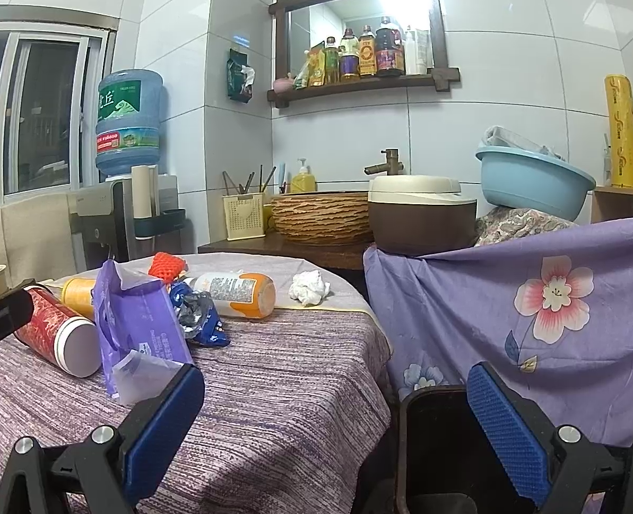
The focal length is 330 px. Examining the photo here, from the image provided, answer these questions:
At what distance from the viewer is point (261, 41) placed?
1.19 meters

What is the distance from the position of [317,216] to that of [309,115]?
0.63 m

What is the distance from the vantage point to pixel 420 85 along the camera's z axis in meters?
1.01

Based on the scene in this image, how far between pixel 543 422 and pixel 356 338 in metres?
0.32

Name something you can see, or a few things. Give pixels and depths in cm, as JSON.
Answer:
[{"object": "purple flowered sheet", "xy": [600, 328], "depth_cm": 37.1}, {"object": "table", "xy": [255, 434], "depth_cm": 22.1}, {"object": "dark trash bin", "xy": [446, 492], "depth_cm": 51.6}]

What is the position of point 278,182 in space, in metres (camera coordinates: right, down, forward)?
(-0.166, -0.323, 1.380)

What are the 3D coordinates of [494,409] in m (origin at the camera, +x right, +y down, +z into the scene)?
(0.054, 0.047, 0.081)

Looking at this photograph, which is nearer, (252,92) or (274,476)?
(274,476)

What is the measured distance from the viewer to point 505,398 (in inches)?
3.11

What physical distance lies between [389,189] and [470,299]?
0.30 m

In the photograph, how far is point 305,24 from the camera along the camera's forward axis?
3.893 feet

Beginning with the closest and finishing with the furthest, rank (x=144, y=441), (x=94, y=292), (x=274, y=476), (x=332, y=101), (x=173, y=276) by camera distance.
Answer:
(x=144, y=441) → (x=274, y=476) → (x=94, y=292) → (x=173, y=276) → (x=332, y=101)

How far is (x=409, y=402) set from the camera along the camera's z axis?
0.47m

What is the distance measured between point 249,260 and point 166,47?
3.340ft

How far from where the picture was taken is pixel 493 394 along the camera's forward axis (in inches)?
3.32

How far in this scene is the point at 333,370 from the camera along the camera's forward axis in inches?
12.18

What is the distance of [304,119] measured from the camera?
127.6cm

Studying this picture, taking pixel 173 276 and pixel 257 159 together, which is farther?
pixel 257 159
